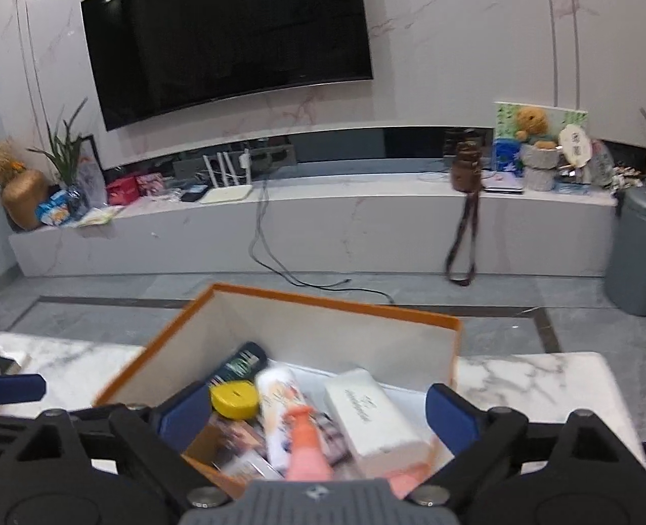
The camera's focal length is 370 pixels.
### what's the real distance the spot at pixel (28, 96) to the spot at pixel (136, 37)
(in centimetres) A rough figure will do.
Around 96 centimetres.

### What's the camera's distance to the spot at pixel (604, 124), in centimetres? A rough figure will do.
111 centimetres, roughly.

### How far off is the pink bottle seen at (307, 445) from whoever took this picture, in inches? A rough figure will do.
12 inches from the camera.

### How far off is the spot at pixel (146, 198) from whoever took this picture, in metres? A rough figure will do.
Around 1.65 metres.

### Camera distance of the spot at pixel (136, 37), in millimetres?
About 1210 millimetres.

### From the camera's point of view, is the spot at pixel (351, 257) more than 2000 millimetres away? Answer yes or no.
No.

